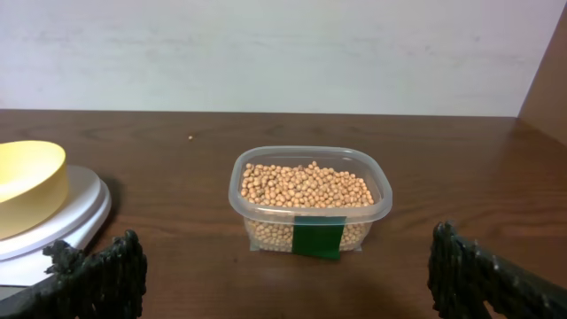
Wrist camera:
Compared with the scale seen at column 66, row 217, is the green label seen at column 316, row 237 on the right or the left in the picture?
[A] right
[B] left
Answer:
A
Which way, left or right, should the scale seen at column 66, row 217 be dragged across the image to reach the tub seen at column 306, row 195?
[A] left
[B] right
Answer:
B
moving the gripper 60 millimetres forward: do the fingertips end up short of the green label seen at column 316, row 237?
[A] Yes
[B] No
Answer:
A
